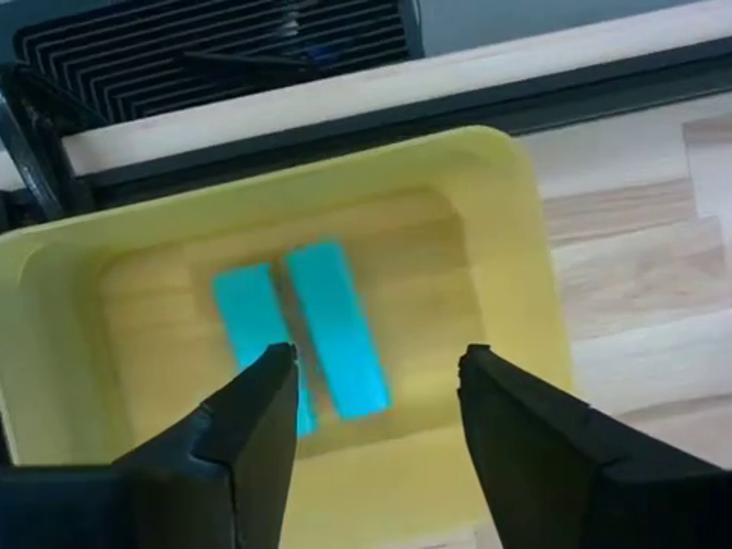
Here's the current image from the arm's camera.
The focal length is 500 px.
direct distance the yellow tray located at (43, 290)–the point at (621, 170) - 25.1 centimeters
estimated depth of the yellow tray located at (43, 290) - 18.2 centimeters
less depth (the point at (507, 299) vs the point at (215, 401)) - the point at (215, 401)
